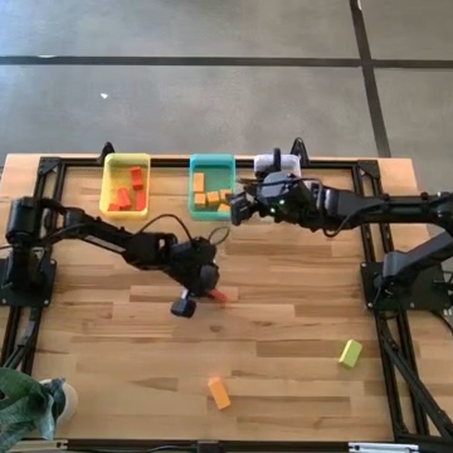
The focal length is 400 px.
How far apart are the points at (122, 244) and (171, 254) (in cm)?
12.0
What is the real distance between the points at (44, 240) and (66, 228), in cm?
4.2
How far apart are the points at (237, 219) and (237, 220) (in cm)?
0.3
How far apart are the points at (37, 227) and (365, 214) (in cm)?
58.7
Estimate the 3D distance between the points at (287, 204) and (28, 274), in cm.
58.7
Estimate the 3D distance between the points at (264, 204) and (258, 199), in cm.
2.0
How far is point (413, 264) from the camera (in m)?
0.847
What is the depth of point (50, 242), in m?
0.713
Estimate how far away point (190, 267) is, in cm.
93.4
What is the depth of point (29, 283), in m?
0.930
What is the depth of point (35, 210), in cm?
71.3
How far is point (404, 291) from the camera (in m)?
0.923
